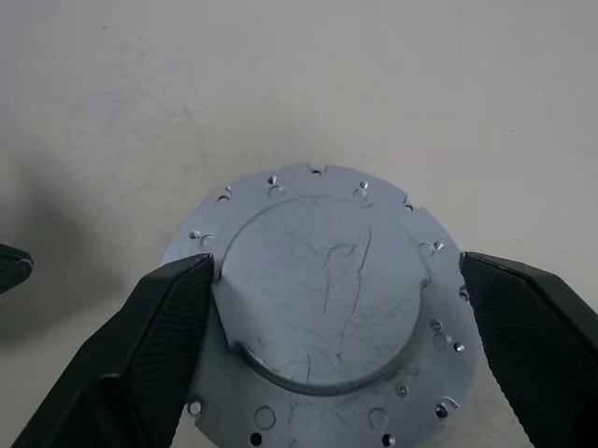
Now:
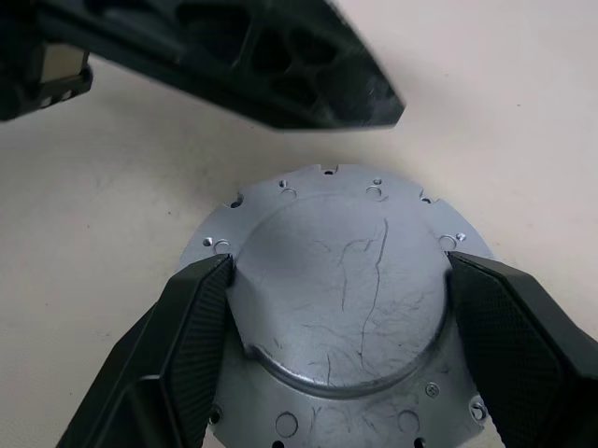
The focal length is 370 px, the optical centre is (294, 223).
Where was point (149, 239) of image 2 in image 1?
[160, 250]
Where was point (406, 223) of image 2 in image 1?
[395, 232]
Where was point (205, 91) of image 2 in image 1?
moved
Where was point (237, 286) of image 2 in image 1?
[224, 282]
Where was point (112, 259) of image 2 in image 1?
[124, 266]
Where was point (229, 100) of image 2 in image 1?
moved
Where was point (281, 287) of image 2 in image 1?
[268, 284]
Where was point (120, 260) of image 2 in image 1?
[131, 268]
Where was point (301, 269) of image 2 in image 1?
[288, 269]
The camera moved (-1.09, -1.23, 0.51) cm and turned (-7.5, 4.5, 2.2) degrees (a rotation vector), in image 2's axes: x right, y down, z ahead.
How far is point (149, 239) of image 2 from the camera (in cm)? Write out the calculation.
Match in image 1: (160, 250)
Lens distortion: small
Corrected for the turn = (160, 250) rotated by (7.5, -4.5, -2.2) degrees = (127, 207)
Disparity in y = 207 - 239 = -32 px
Pixels from centre = 207 - 223 = -16 px
Depth = (focal length × move down - pixels from centre × move ahead) / disparity = (370 × (-1.23) - (-16) × 0.51) / (-32) = (-455.1 - (-8.16)) / (-32) = -446.94 / (-32) = 14.0 cm
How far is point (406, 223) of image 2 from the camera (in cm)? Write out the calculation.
Match in image 1: (395, 232)
Lens distortion: small
Corrected for the turn = (395, 232) rotated by (7.5, -4.5, -2.2) degrees = (364, 180)
Disparity in y = 180 - 223 = -43 px
Pixels from centre = 180 - 223 = -43 px
Depth = (focal length × move down - pixels from centre × move ahead) / disparity = (370 × (-1.23) - (-43) × 0.51) / (-43) = (-455.1 - (-21.93)) / (-43) = -433.17 / (-43) = 10.1 cm
